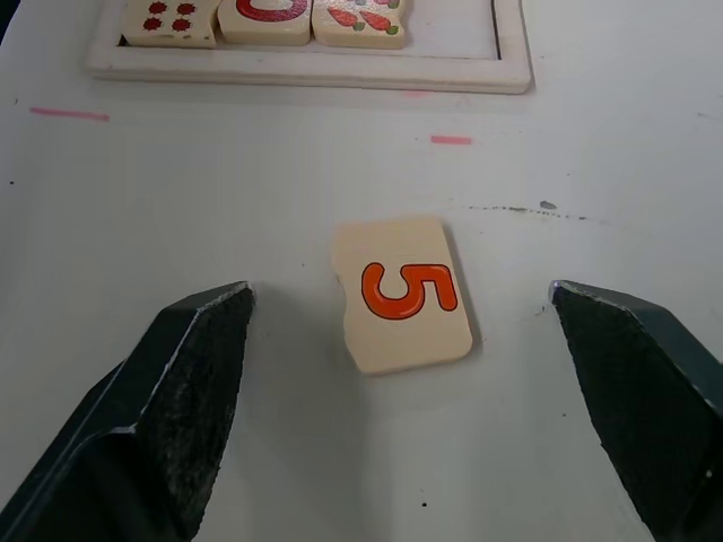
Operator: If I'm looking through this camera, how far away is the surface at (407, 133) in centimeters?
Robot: 12.2
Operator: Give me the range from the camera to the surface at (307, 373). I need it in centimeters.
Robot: 9.7
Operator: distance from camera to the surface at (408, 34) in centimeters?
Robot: 13.3
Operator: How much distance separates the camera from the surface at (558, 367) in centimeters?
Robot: 9.8
